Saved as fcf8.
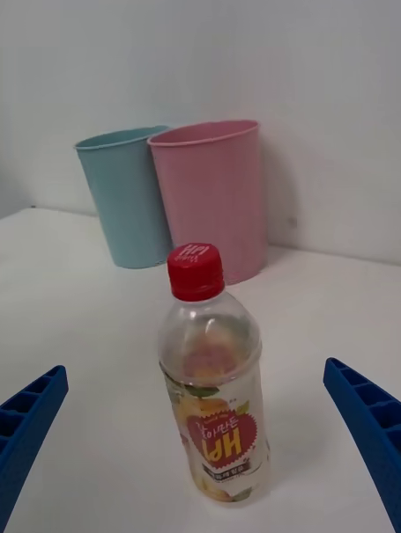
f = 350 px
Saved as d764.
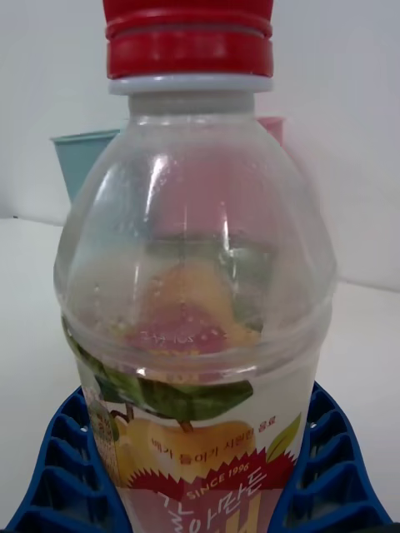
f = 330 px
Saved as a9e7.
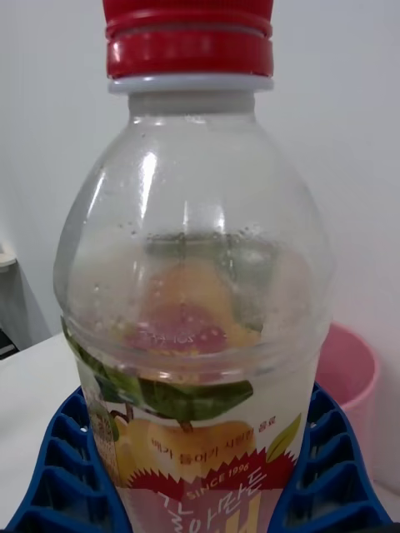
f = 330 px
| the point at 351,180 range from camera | 30.5 cm |
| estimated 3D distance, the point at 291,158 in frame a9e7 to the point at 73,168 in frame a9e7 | 54.1 cm |
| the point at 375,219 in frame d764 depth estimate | 40.2 cm |
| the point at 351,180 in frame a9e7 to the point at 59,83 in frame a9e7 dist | 61.1 cm |
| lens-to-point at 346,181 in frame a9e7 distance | 30.9 cm |
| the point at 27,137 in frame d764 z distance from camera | 74.8 cm |
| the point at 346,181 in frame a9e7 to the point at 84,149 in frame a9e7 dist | 53.3 cm |
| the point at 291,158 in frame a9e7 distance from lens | 34.1 cm |
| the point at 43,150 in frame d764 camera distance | 73.4 cm |
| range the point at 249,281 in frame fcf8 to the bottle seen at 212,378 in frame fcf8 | 35.2 cm |
